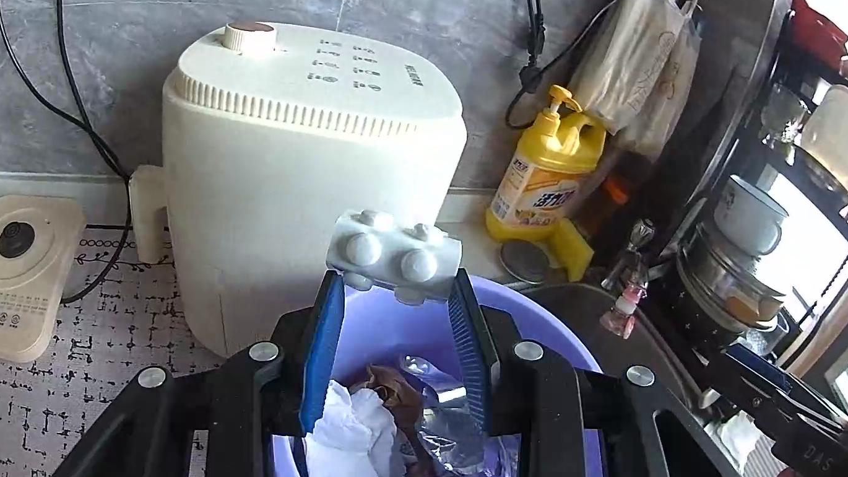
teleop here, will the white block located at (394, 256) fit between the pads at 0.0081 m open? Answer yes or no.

no

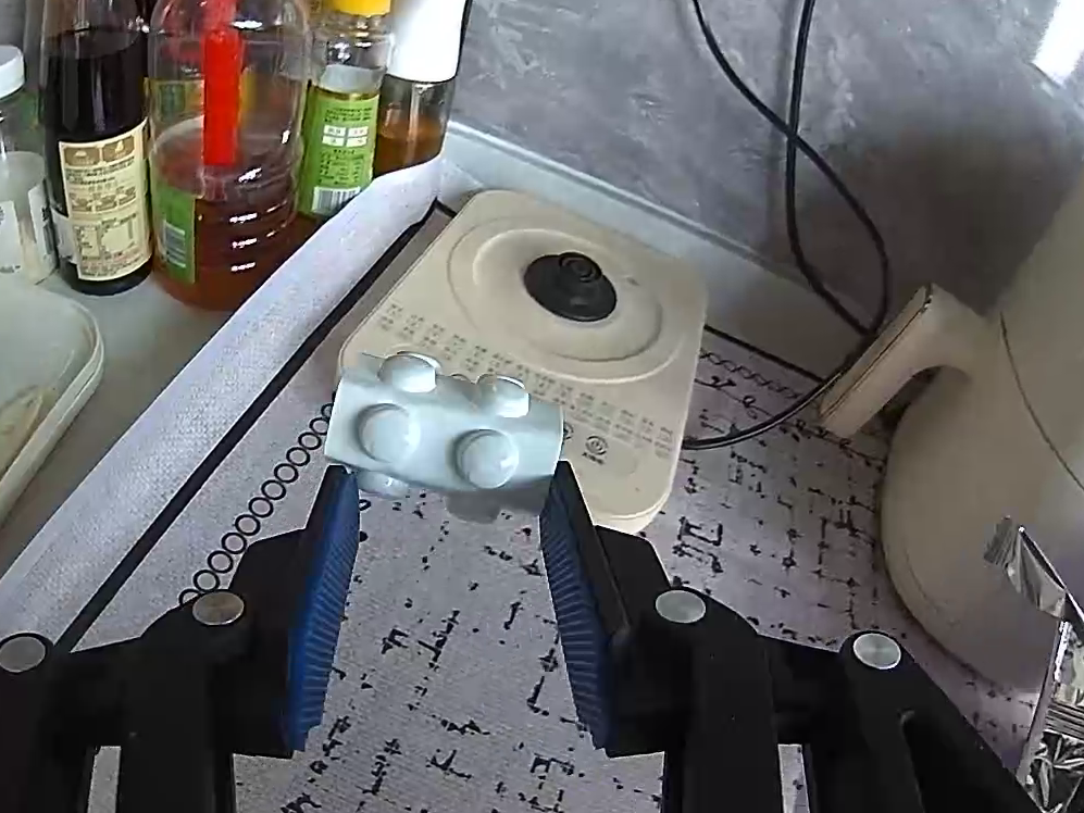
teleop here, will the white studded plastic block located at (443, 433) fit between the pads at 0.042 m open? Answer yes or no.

yes

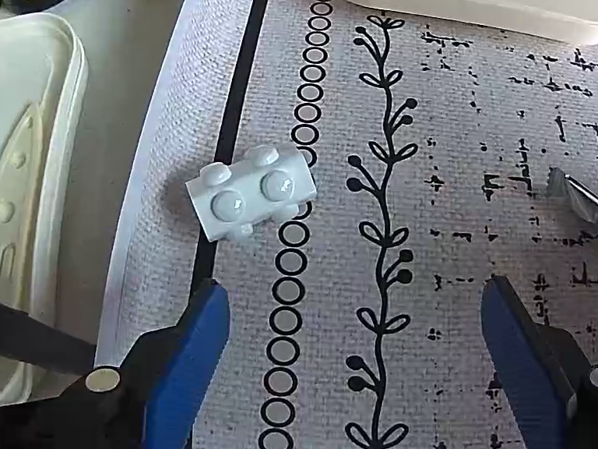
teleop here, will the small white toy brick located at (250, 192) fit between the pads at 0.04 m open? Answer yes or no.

yes

